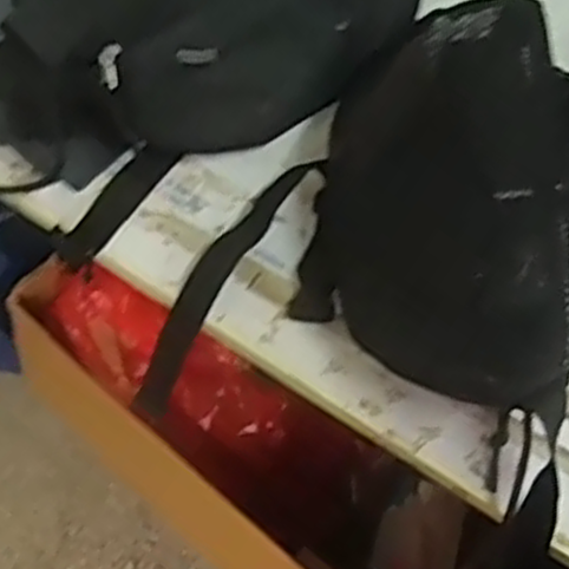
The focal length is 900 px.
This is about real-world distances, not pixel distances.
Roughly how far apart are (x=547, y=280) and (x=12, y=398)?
1.03 m

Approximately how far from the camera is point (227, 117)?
587 millimetres

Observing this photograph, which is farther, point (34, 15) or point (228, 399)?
point (228, 399)

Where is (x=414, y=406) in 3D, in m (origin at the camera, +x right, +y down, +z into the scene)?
(0.077, 0.072, 0.520)

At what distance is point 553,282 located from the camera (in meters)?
0.48

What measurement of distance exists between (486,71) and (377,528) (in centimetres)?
56.7

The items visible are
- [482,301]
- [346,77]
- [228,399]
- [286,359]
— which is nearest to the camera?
[482,301]

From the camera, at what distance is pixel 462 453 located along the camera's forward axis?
0.51 m

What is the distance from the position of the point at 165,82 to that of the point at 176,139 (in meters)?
0.04

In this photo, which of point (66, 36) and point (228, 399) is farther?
point (228, 399)

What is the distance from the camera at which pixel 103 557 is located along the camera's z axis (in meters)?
1.22

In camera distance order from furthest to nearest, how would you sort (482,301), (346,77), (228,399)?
(228,399), (346,77), (482,301)

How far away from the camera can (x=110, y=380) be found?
87.4 cm

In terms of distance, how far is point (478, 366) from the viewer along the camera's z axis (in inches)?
18.85

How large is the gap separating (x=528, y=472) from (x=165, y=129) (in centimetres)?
30.9

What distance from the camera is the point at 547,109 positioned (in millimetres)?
600

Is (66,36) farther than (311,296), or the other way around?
(66,36)

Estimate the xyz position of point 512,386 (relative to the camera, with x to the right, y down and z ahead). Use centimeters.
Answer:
(12.2, 5.4, 46.9)

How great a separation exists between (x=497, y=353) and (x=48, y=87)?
33.3cm

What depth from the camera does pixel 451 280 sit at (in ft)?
1.64

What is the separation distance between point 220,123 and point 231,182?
0.04m

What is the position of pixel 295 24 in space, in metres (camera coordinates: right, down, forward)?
(0.008, -0.172, 0.607)

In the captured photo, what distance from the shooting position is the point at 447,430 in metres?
0.51
